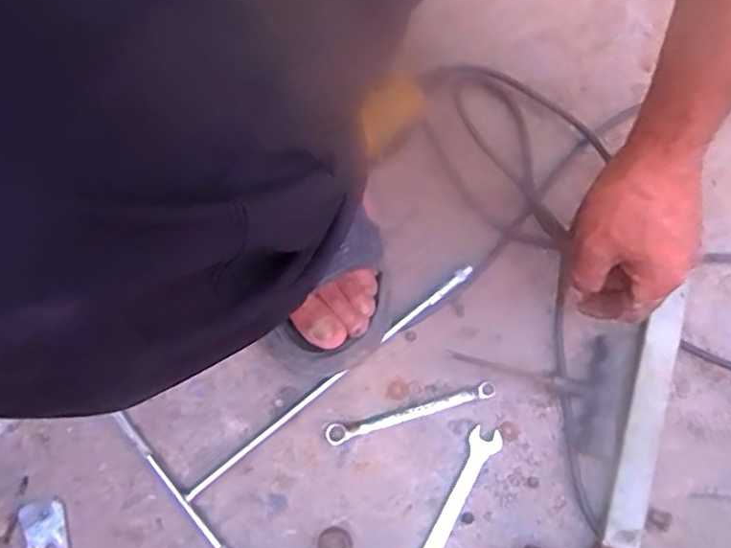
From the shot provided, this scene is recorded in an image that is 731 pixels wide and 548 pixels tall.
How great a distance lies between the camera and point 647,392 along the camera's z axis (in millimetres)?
518

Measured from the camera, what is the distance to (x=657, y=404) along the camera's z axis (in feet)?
1.695

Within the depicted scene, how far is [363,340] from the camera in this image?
19.69 inches

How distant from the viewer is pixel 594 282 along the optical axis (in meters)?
0.472

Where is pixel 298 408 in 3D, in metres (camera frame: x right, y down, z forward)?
(-0.052, 0.105, 0.507)

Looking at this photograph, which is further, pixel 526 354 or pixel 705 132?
pixel 526 354

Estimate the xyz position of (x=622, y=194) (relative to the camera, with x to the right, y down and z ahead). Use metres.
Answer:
(0.163, -0.050, 0.427)

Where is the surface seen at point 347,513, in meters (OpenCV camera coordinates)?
(-0.014, 0.184, 0.495)

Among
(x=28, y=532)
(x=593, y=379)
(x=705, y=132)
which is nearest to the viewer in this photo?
(x=705, y=132)

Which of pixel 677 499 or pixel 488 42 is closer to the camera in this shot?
pixel 677 499

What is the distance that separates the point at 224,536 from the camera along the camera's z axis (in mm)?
479

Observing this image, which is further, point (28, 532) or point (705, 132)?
point (28, 532)

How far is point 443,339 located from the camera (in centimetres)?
54.3

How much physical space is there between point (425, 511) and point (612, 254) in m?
0.234

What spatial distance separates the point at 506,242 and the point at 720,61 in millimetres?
233

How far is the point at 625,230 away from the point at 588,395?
15.0cm

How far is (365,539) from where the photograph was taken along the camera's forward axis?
0.489 m

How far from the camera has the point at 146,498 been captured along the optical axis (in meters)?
0.481

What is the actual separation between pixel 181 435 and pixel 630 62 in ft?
1.758

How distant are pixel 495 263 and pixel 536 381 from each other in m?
0.105

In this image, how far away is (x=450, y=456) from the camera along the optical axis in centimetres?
51.1

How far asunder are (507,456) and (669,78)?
29.2 cm

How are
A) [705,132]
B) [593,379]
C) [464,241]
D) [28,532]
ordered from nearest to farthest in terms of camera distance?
[705,132]
[28,532]
[593,379]
[464,241]
